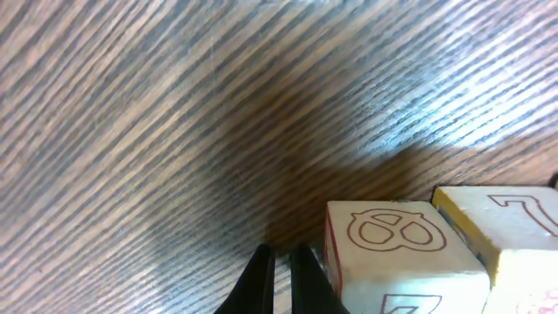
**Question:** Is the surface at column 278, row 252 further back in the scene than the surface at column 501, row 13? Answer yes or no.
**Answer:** yes

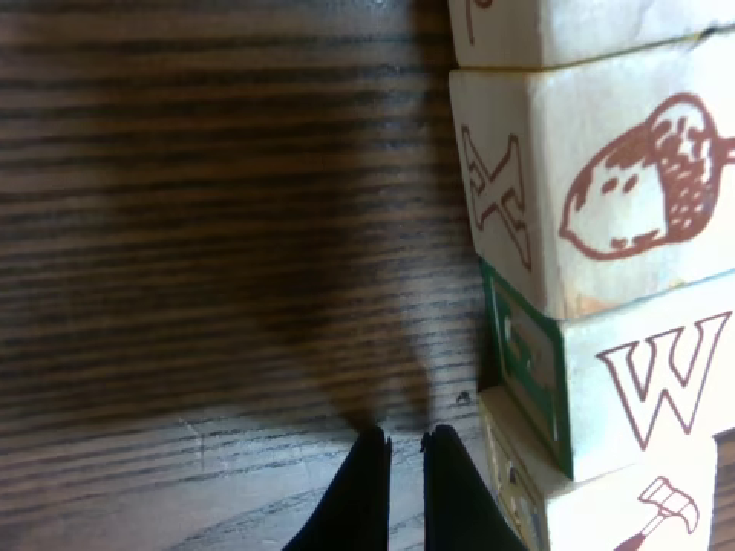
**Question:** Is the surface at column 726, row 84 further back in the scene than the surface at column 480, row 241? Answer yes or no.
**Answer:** no

